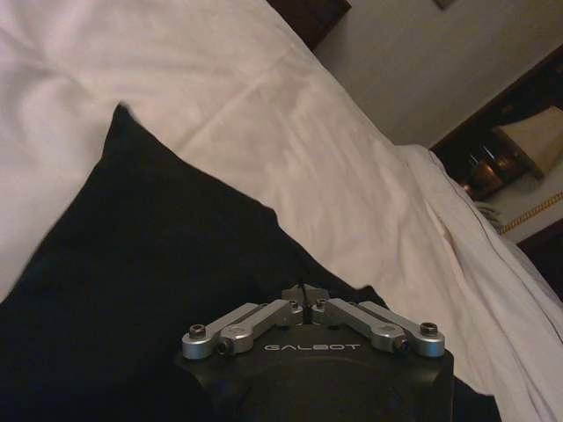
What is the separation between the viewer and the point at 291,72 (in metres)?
0.83

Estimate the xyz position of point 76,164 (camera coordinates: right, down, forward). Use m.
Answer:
(-0.135, -0.033, 0.225)

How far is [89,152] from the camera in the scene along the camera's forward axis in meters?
0.24

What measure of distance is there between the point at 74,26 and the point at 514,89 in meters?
3.68

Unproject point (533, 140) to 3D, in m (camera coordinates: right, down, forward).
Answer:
(1.490, -0.450, 2.047)

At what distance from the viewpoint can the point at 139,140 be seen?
284 millimetres

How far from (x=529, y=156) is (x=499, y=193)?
42.2 centimetres

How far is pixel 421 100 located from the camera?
10.784 feet

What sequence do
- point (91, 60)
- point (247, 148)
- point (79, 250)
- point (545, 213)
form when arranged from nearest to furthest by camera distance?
point (79, 250), point (91, 60), point (247, 148), point (545, 213)

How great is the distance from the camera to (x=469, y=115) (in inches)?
130.21

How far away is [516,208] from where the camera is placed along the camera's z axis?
221.2 cm

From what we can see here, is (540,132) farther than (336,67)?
No

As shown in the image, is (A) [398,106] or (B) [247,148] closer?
(B) [247,148]

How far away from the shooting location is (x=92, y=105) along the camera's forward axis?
27.4 centimetres

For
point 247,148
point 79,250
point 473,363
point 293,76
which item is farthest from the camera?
point 293,76

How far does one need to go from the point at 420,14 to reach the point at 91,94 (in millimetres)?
3352

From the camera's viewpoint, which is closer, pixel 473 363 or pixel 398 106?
pixel 473 363

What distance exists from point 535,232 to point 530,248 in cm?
12.9

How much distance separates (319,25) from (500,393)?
8.781 feet

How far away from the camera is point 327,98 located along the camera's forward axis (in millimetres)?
949

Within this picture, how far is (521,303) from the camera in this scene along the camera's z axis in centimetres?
73.5

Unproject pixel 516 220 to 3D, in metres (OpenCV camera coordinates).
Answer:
(1.442, 0.029, 2.125)

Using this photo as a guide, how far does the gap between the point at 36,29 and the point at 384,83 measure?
3348 mm
